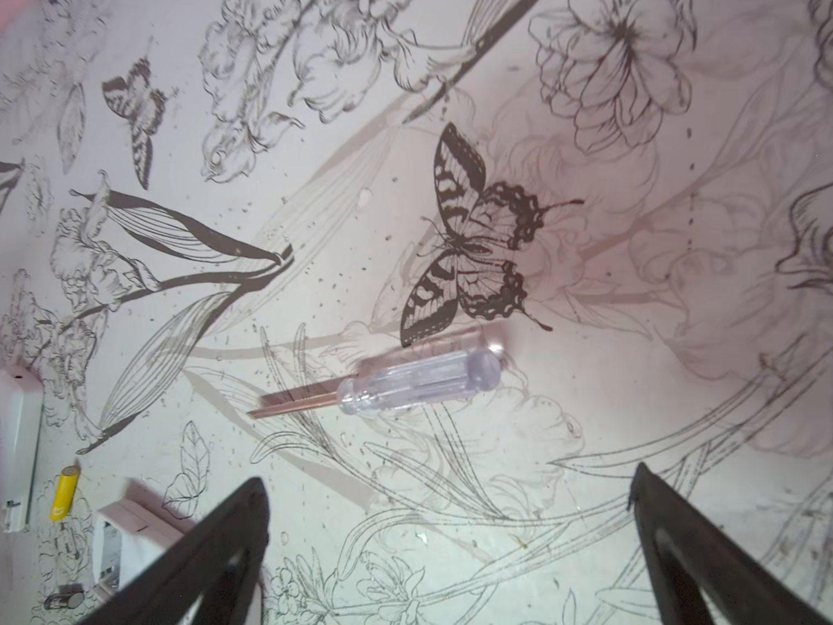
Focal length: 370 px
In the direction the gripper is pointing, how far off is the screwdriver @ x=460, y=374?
2.4 in

